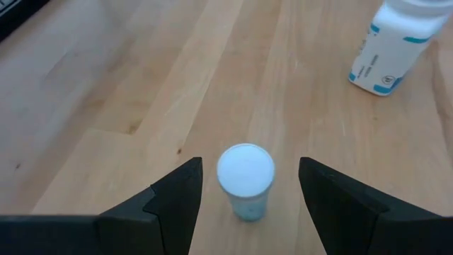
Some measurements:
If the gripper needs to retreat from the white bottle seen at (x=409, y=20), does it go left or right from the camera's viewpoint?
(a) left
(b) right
a
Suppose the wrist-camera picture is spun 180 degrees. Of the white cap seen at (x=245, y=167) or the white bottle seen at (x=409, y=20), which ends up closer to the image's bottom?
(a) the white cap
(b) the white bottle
b
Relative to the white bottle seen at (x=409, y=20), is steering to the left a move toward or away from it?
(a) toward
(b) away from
b
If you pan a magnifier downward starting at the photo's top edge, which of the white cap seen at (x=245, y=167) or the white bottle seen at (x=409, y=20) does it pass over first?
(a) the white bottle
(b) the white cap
a
